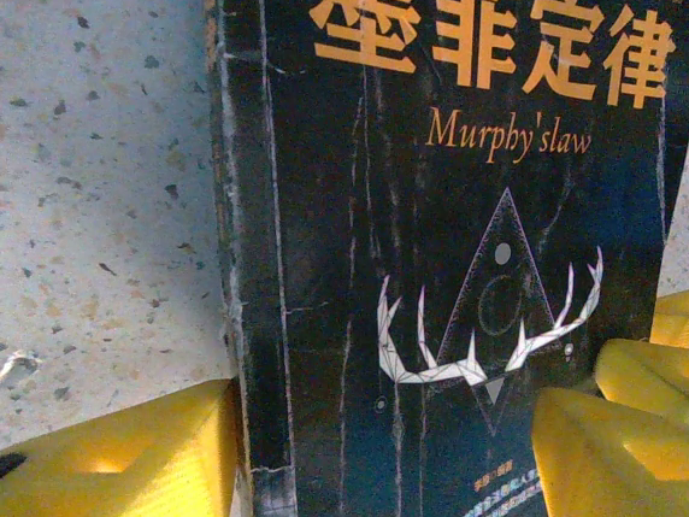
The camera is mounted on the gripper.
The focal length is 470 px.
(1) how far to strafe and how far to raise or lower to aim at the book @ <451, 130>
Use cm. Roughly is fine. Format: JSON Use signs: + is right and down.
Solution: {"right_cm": 1, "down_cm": -5}
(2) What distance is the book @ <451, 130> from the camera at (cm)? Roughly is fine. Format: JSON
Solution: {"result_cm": 10}
